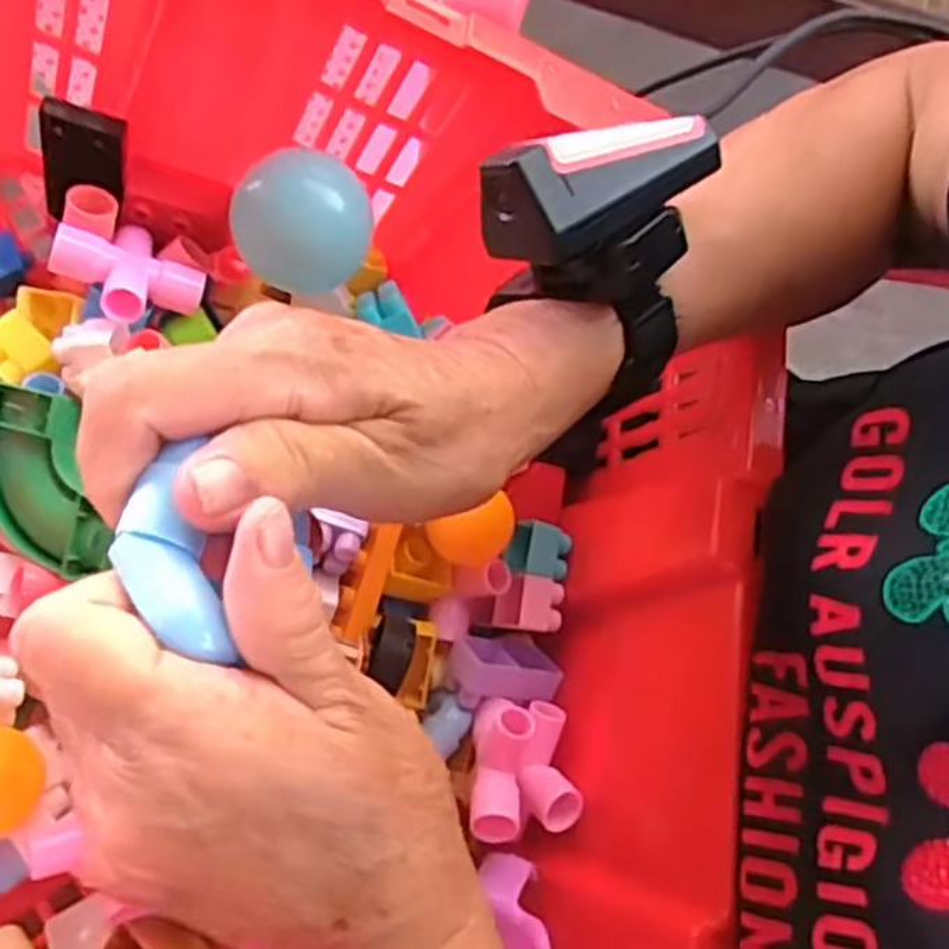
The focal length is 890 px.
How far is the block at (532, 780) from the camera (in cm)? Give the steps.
Opposite edges: (501, 699), (501, 845)
Actual size ~ 5.8 cm
Size in the image = 845 - 699 = 146 px
Depth = focal length * actual size / size in the image = 890 * 5.8 / 146 = 35.4 cm
